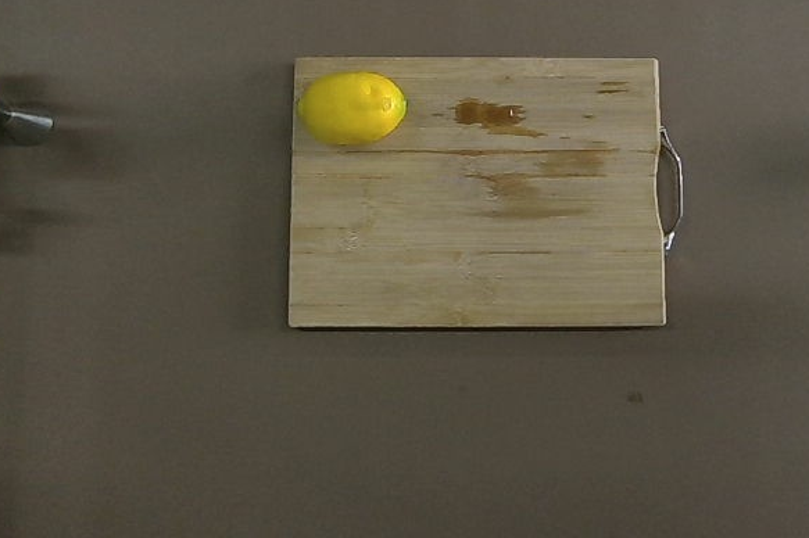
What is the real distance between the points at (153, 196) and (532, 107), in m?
0.355
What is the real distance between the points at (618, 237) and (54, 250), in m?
0.506
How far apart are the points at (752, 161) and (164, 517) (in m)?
0.614
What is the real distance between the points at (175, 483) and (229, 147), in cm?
29.9
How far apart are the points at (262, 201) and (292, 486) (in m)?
0.251
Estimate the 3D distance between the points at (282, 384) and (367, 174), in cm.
20.3
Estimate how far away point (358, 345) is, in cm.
85.1
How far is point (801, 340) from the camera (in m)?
0.858
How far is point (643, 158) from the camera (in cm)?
86.3
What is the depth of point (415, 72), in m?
0.870
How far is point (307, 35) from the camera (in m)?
0.892
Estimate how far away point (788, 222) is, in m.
0.876
